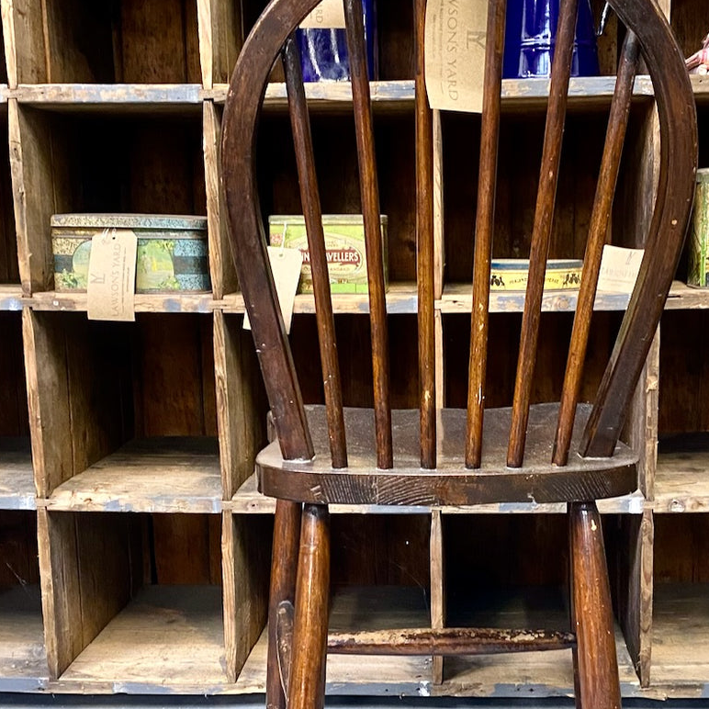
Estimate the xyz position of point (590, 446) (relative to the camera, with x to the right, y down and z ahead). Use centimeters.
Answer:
(27, 11, 110)

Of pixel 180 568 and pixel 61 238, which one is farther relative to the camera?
pixel 180 568

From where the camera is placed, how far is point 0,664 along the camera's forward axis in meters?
1.83

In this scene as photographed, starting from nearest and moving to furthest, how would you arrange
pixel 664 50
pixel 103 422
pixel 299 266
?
pixel 664 50 < pixel 299 266 < pixel 103 422

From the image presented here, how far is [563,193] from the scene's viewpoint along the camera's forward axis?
6.95ft

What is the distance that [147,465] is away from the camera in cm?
198

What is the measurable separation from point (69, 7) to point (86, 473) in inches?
35.4

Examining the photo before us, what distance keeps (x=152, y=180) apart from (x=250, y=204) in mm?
1251

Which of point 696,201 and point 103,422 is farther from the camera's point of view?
point 103,422

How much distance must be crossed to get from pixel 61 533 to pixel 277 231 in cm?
68

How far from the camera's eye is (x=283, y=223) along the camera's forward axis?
5.92 feet

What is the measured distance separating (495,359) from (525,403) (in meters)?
1.09

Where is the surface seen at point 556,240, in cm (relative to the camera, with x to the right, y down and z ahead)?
(44, -25, 213)

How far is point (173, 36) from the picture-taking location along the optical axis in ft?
7.21

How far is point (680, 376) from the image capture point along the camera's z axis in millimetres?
2142

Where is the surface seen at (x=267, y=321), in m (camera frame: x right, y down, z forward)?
(-0.09, -0.03, 1.08)

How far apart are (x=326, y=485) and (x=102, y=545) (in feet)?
3.58

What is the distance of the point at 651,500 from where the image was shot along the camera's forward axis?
1642 mm

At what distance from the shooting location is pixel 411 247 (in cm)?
216

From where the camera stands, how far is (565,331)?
2.12 metres

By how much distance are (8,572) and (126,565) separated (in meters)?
0.32

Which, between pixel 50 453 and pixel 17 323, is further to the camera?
pixel 17 323

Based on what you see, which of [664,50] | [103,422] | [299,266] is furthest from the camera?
[103,422]
